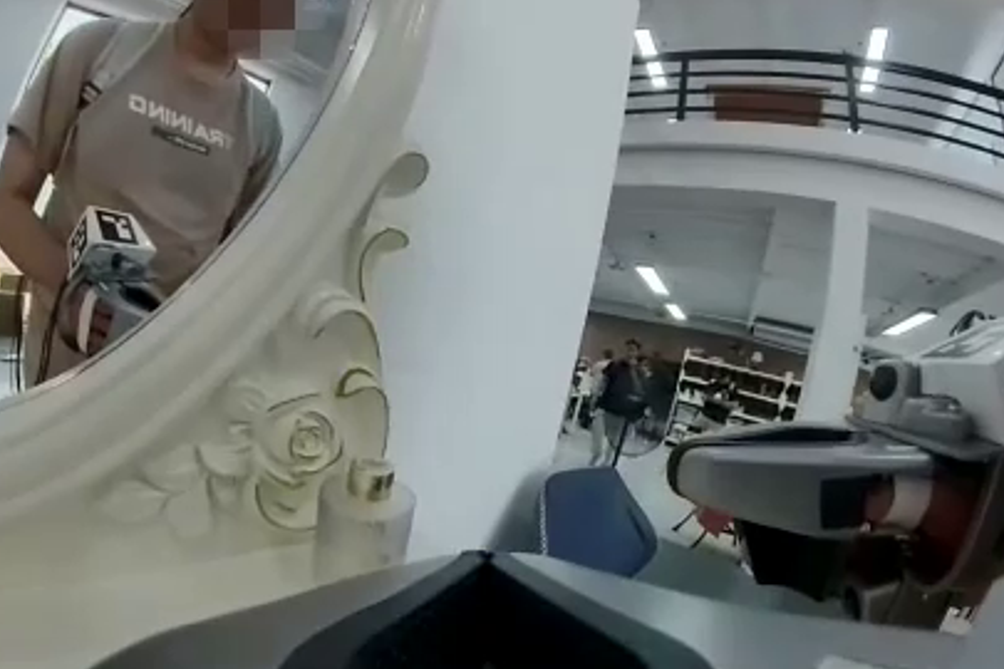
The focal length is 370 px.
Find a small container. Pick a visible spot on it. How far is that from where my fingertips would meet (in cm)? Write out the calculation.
Where the fingertips would meet: pixel (505, 554), depth ≈ 11.0 cm
Small container: pixel (363, 516), depth ≈ 22.5 cm
Forward = object depth − fingertip depth = 22.5 − 11.0 = 11.5 cm
Right of the fingertips ≈ -8.2 cm
Down from the fingertips ≈ 3.2 cm
Distance = √(forward² + right² + down²) = √(11.5² + (-8.2)² + 3.2²) = 14.5 cm
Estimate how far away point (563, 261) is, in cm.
63.7
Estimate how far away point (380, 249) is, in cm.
26.4
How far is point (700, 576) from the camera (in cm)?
189.1
